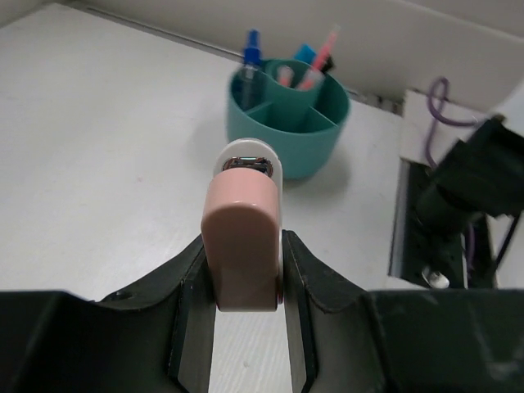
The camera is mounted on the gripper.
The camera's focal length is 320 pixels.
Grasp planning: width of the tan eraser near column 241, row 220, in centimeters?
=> 2.2 cm.
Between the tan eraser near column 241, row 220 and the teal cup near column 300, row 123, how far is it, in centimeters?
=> 31.5 cm.
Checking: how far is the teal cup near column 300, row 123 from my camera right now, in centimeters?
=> 38.5 cm.
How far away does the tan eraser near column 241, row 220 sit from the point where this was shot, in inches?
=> 3.6 in.
